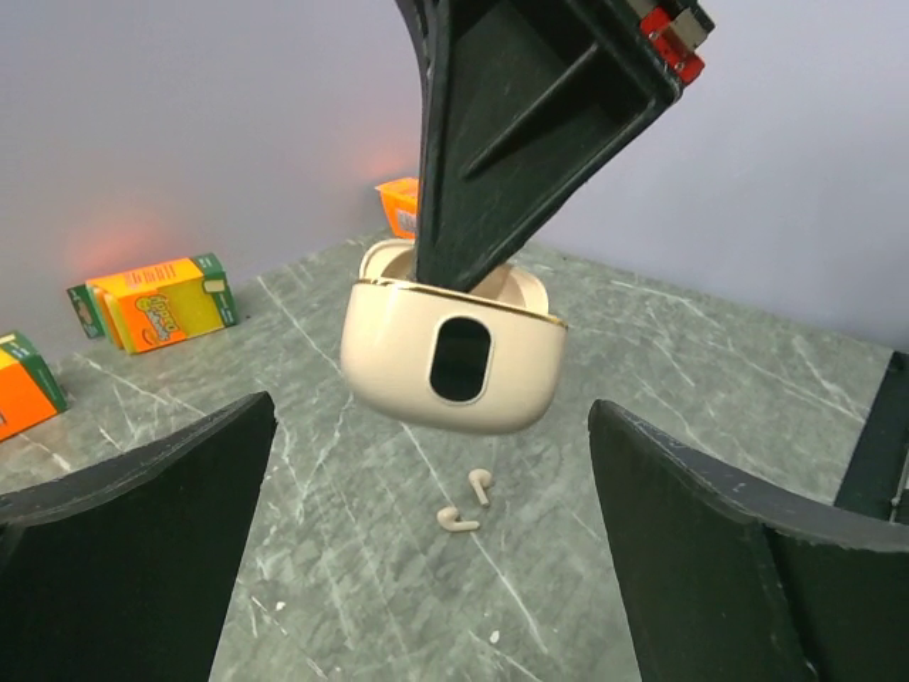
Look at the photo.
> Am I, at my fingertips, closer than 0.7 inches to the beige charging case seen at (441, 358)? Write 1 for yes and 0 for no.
0
